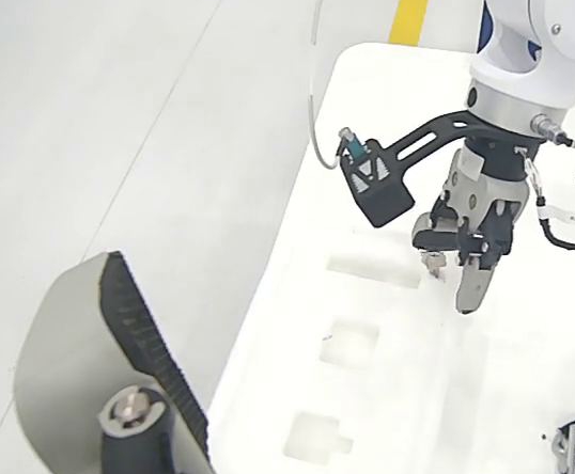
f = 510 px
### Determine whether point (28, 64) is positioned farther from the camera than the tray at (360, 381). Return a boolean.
True

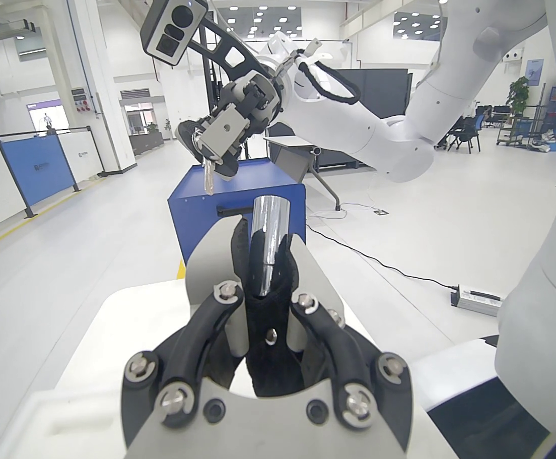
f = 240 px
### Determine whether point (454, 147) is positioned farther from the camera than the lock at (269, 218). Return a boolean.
True

